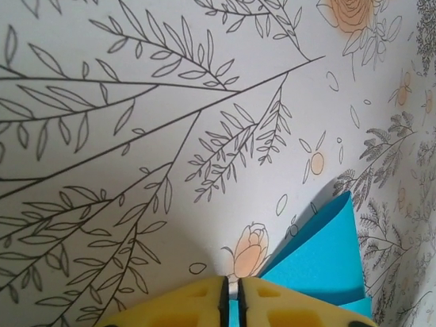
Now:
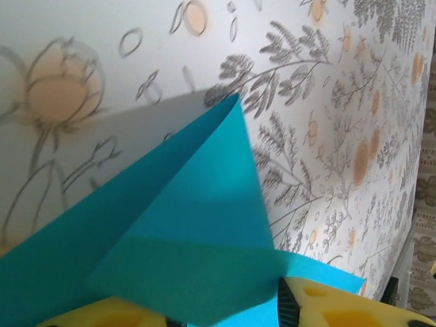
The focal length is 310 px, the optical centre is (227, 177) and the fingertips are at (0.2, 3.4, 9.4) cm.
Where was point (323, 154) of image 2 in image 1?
[410, 211]
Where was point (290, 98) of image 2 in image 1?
[383, 181]
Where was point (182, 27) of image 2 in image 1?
[309, 175]
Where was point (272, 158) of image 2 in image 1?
[370, 235]
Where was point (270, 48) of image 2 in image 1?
[367, 151]
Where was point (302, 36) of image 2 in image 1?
[390, 126]
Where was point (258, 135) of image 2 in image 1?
[360, 222]
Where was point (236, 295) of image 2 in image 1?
out of view
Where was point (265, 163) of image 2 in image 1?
[365, 241]
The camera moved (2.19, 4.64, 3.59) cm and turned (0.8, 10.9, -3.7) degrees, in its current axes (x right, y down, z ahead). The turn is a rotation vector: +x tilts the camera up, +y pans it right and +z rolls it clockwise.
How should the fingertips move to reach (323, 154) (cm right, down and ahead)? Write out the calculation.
Same point in image 1: (410, 211)
Lens distortion: small
Without the rotation = (410, 211) rotated by (-0.8, -10.9, 3.7) degrees = (336, 221)
Parallax in y = 221 − 154 = 67 px
Pixels from centre = 221 − 177 = 44 px
Depth = (focal length × move down − pixels from centre × move ahead) / parallax = (310 × 4.64 − 44 × 3.59) / 67 = (1438.4 − 157.96) / 67 = 1280.44 / 67 = 19.1 cm
Right of the camera = (x − centre x) × depth / focal length = (323 − 227) × 19.1 / 310 = 5.9 cm
Down from the camera = (y − centre y) × depth / focal length = (154 − 177) × 19.1 / 310 = -1.4 cm
Offset = (right, down, depth) − fingertips = (5.9, -1.4, 19.1) − (0.2, 3.4, 9.4) = (5.7, -4.8, 9.7) cm
If I closed now, would that point be between the fingertips? no
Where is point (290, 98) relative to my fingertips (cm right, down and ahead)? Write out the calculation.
Same point in image 1: (383, 181)
Lens distortion: small
Without the rotation = (383, 181) rotated by (-0.8, -10.9, 3.7) degrees = (314, 192)
Parallax in y = 192 − 98 = 94 px
Pixels from centre = 192 − 177 = 15 px
Depth = (focal length × move down − pixels from centre × move ahead) / parallax = (310 × 4.64 − 15 × 3.59) / 94 = (1438.4 − 53.85) / 94 = 1384.55 / 94 = 14.7 cm
Right of the camera = (x − centre x) × depth / focal length = (290 − 227) × 14.7 / 310 = 3.0 cm
Down from the camera = (y − centre y) × depth / focal length = (98 − 177) × 14.7 / 310 = -3.7 cm
Offset = (right, down, depth) − fingertips = (3.0, -3.7, 14.7) − (0.2, 3.4, 9.4) = (2.8, -7.1, 5.3) cm
If I closed now, would that point be between the fingertips? no
